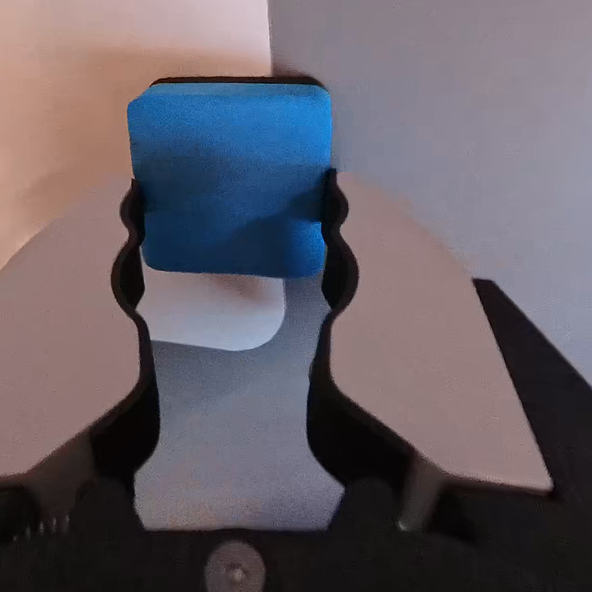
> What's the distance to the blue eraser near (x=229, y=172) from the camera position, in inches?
roughly 5.1 inches
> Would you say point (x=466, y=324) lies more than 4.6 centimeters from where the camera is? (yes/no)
yes
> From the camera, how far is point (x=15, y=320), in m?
roughly 0.080 meters
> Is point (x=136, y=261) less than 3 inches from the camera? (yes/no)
no
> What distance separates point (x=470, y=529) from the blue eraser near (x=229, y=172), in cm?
roughly 9.3 centimeters
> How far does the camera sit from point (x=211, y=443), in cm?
roughly 21.7 centimeters
